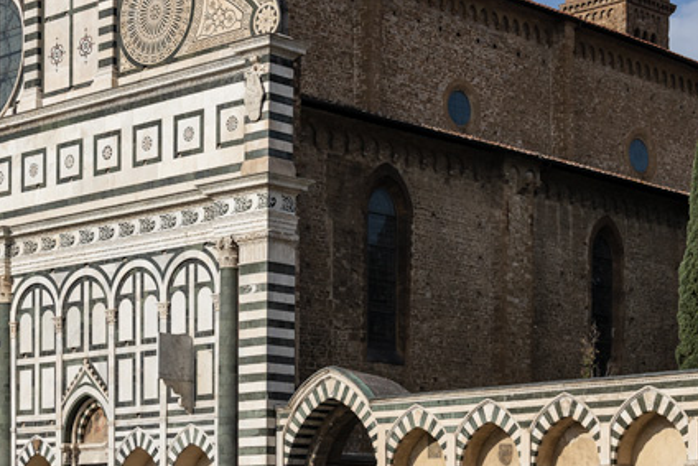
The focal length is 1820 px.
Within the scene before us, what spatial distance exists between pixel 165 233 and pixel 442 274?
5831 mm

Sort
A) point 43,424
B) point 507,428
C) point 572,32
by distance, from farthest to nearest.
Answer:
point 572,32
point 43,424
point 507,428

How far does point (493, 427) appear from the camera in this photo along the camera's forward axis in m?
28.5

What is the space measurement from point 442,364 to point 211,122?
22.9 feet

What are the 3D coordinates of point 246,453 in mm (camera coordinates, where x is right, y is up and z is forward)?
(-1680, -3598, 29917)

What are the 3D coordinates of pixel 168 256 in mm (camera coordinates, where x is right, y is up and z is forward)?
(-3111, -395, 31485)

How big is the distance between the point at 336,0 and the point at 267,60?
21.0 ft

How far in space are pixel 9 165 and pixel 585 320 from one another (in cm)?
1214

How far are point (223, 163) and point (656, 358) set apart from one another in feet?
43.6

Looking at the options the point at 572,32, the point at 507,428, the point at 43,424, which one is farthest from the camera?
the point at 572,32

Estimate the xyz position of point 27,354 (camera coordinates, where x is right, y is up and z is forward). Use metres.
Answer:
(-6.01, -2.27, 34.16)

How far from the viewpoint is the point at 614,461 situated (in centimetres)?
2680

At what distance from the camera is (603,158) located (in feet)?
139

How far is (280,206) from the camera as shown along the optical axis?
2996 cm

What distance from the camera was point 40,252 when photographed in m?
34.0

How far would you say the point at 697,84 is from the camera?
152 feet

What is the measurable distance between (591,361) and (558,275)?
6.07ft

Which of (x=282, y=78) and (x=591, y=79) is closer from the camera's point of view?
(x=282, y=78)

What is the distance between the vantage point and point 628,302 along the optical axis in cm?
3904

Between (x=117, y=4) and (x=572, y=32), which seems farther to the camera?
(x=572, y=32)

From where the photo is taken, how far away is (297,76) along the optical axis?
3091 cm

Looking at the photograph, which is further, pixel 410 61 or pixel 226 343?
pixel 410 61

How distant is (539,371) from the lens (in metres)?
36.3
